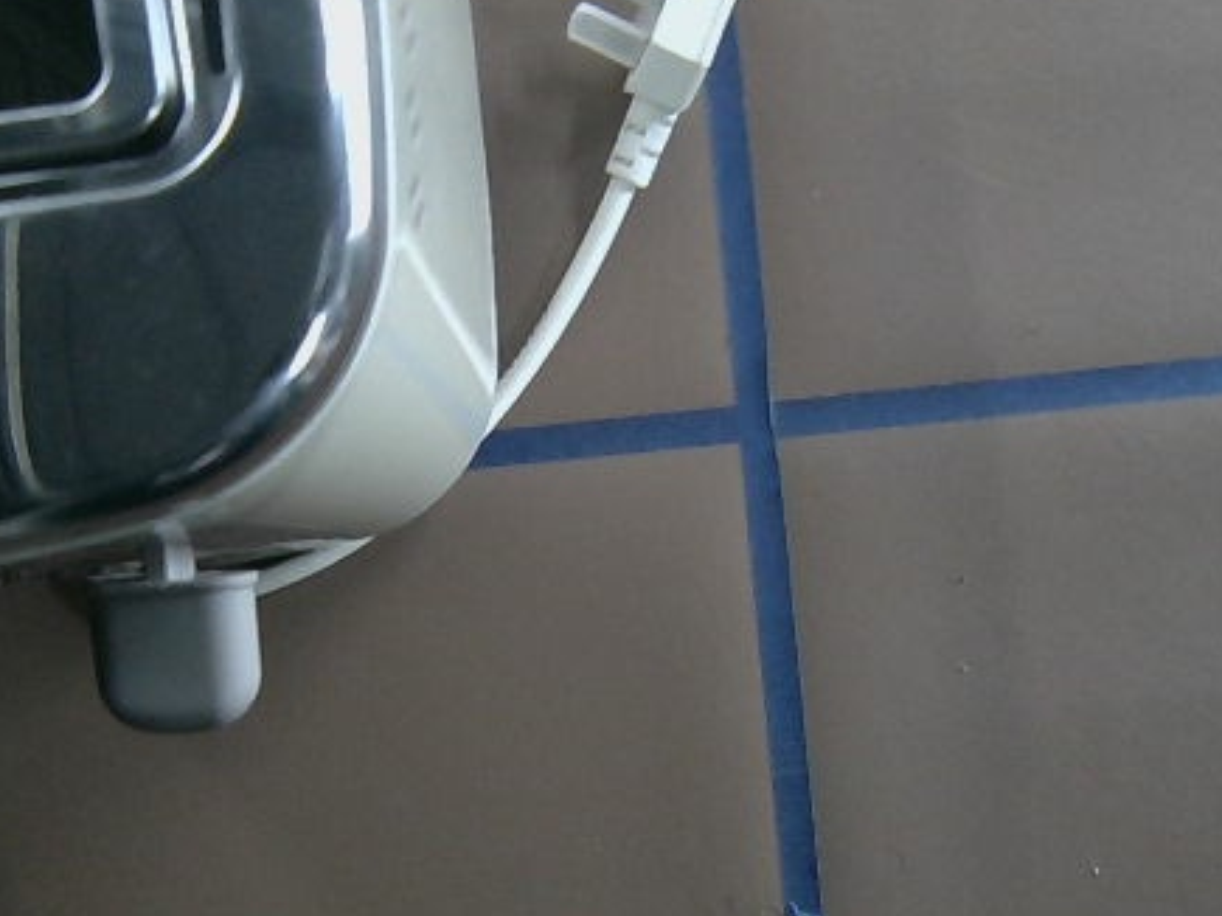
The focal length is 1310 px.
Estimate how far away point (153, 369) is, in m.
0.167
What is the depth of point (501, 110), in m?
0.344
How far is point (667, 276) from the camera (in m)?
0.345
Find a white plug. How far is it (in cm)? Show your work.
Pixel: (667, 40)
Endpoints: (568, 30), (700, 86)
Size in the image = √((700 − 568)² + (86 − 30)²) = 143 px
Physical size ≈ 3.5 cm
Depth = focal length × physical size ÷ size in the image = 1310 × 3.5 ÷ 143 = 32.1 cm
